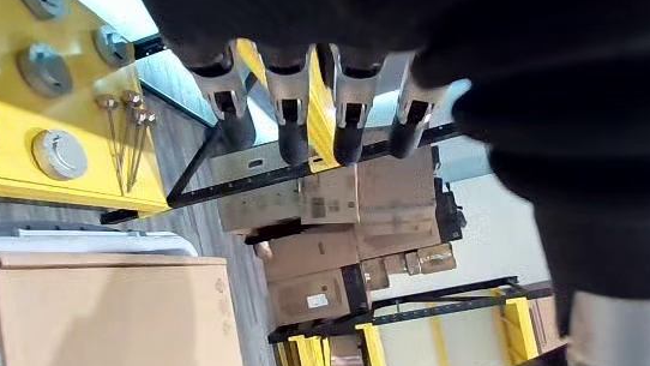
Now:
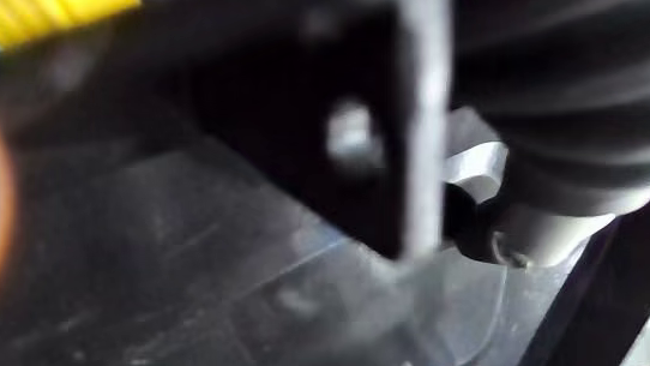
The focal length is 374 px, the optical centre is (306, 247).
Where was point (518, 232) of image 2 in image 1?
on the gripper
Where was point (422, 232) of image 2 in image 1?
moved
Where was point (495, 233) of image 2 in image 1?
on the gripper
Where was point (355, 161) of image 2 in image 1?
moved
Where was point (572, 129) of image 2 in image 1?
on the gripper
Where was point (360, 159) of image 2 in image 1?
moved
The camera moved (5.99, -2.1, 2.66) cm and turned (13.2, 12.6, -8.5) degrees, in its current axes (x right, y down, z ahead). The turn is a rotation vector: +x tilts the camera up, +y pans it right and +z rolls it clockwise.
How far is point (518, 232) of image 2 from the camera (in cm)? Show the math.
In image 1: it moves with the camera, so can't triangulate
Estimated depth ≈ 9.8 cm
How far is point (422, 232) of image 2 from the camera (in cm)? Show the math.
In image 1: it moved, so can't triangulate
Estimated depth ≈ 7.4 cm
